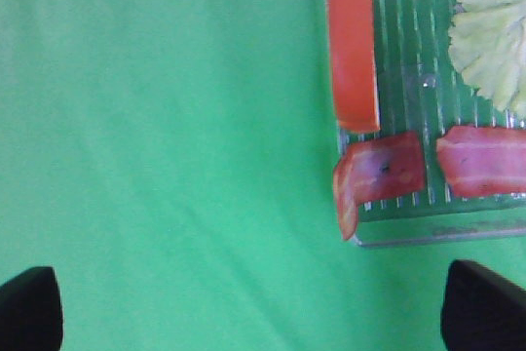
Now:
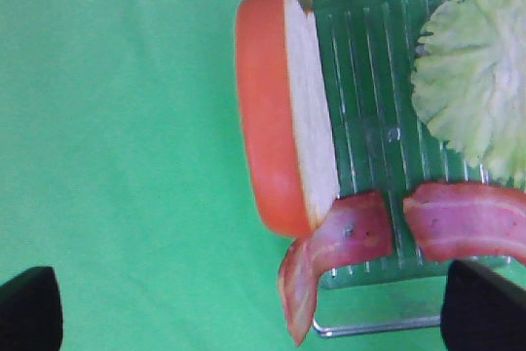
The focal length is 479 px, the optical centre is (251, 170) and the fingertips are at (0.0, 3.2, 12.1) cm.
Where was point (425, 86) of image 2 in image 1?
[461, 39]
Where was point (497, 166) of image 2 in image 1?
[522, 107]
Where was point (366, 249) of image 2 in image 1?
[400, 184]
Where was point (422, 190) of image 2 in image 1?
[453, 132]
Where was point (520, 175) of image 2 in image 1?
out of view
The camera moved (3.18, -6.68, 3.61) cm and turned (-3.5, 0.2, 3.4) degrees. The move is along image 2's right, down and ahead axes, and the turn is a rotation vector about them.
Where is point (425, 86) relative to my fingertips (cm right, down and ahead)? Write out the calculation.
Match in image 1: (461, 39)
Lens distortion: small
Corrected for the turn = (461, 39) rotated by (3.5, -0.2, -3.4) degrees = (454, -5)
Parallax in y = -5 − 86 = -91 px
Pixels from centre = -5 − 170 = -175 px
Depth = (focal length × move down − pixels from centre × move ahead) ÷ parallax = (479 × (-6.68) − (-175) × 3.61) ÷ (-91) = (-3199.72 − (-631.75)) ÷ (-91) = -2567.97 ÷ (-91) = 28.2 cm
Right of the camera ≈ 10.1 cm
Down from the camera ≈ -4.9 cm
From the fingertips = (right, down, depth) − fingertips = (10.1, -4.9, 28.2) − (0.0, 3.2, 12.1) = (10.1, -8.1, 16.1) cm
Between the fingers? no
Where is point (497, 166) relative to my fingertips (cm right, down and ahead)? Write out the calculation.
Match in image 1: (522, 107)
Lens distortion: small
Corrected for the turn = (522, 107) rotated by (3.5, -0.2, -3.4) degrees = (518, 61)
Parallax in y = 61 − 166 = -105 px
Pixels from centre = 61 − 170 = -109 px
Depth = (focal length × move down − pixels from centre × move ahead) ÷ parallax = (479 × (-6.68) − (-109) × 3.61) ÷ (-105) = (-3199.72 − (-393.49)) ÷ (-105) = -2806.23 ÷ (-105) = 26.7 cm
Right of the camera ≈ 13.5 cm
Down from the camera ≈ -0.2 cm
From the fingertips = (right, down, depth) − fingertips = (13.5, -0.2, 26.7) − (0.0, 3.2, 12.1) = (13.5, -3.4, 14.6) cm
Between the fingers? no
